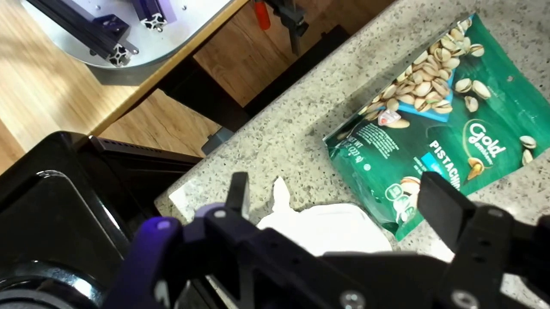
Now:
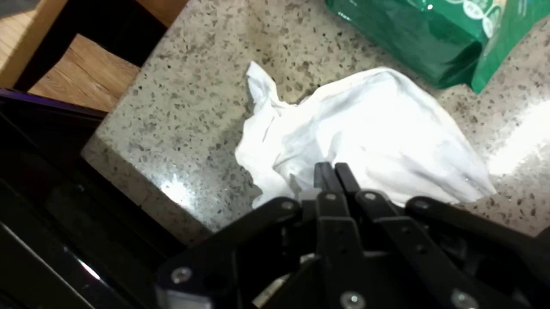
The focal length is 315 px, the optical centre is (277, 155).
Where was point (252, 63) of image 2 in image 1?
[279, 177]
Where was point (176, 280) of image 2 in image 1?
on the gripper
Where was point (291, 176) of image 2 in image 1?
hidden
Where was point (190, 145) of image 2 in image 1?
hidden
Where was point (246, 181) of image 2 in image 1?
hidden
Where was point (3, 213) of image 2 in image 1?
[121, 246]
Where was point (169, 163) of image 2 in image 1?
hidden
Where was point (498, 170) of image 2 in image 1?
hidden
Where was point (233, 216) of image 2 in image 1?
hidden
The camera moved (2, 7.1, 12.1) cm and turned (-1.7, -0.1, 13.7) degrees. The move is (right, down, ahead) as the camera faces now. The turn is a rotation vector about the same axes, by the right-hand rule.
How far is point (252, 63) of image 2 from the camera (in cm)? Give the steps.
Match in image 1: (279, 177)
Lens distortion: small
With the camera's turn undone = (279, 177) rotated by (1.7, 0.1, -13.7) degrees = (284, 167)
Disparity in y = 167 - 63 = 104 px
Pixels from centre = 167 - 155 = 12 px
Depth = (focal length * move down - pixels from centre * move ahead) / disparity = (315 * 7.1 - 12 * 12.1) / 104 = (2236.5 - 145.2) / 104 = 2091.3 / 104 = 20.1 cm
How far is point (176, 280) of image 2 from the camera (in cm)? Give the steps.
Match in image 1: it moves with the camera, so can't triangulate
Depth by eye: about 8.1 cm
